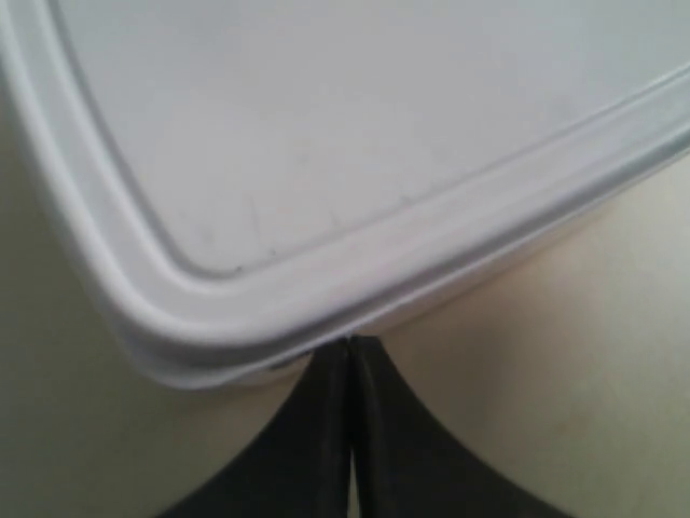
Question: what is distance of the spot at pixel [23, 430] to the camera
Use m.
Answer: 0.139 meters

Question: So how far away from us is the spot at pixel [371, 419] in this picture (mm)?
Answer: 82 millimeters

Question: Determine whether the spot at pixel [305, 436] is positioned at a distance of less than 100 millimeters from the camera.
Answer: Yep

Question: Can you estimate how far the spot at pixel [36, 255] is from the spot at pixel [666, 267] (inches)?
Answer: 7.9 inches

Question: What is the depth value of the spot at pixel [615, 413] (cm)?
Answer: 15.6 centimeters

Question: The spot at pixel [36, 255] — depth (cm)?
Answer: 16.0 centimeters

